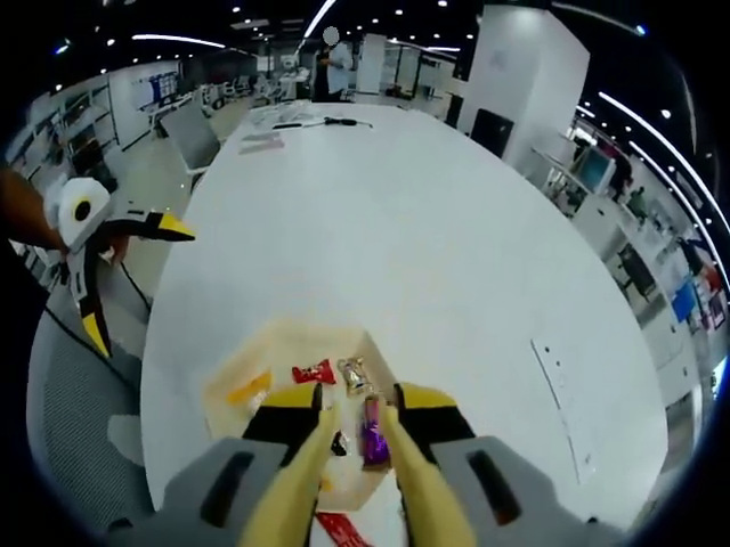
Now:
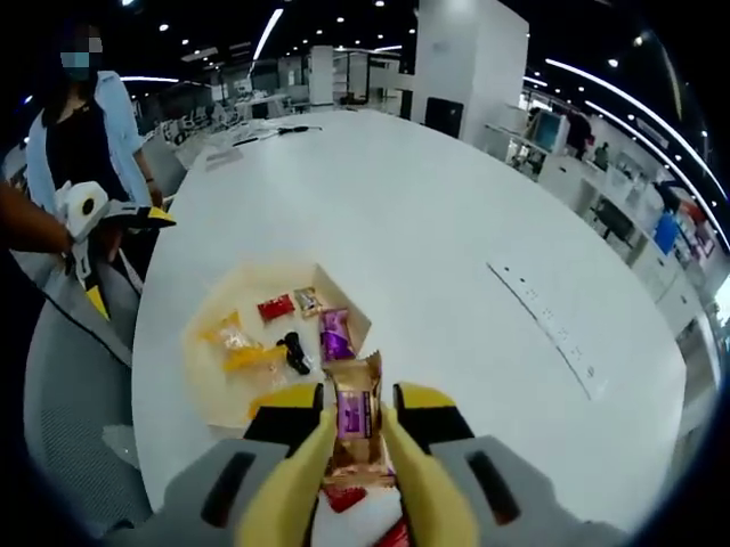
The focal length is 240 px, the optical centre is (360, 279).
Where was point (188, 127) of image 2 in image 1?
[229, 93]
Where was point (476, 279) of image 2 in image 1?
[518, 360]
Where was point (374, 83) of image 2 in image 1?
[423, 81]
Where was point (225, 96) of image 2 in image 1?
[270, 68]
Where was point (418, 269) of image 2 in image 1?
[467, 342]
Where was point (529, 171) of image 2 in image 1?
[565, 203]
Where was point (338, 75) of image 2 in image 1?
[387, 67]
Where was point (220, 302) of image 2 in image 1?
[248, 357]
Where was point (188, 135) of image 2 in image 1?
[227, 101]
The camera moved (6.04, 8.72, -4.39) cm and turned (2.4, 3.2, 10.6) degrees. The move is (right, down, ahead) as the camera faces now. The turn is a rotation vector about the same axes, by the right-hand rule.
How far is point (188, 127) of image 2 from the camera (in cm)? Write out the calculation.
Same point in image 1: (229, 93)
Lens distortion: too large to triangulate
Depth by eye ≈ 377.4 cm
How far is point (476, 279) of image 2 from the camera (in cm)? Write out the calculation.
Same point in image 1: (518, 360)
Lens distortion: too large to triangulate
Depth by eye ≈ 33.6 cm
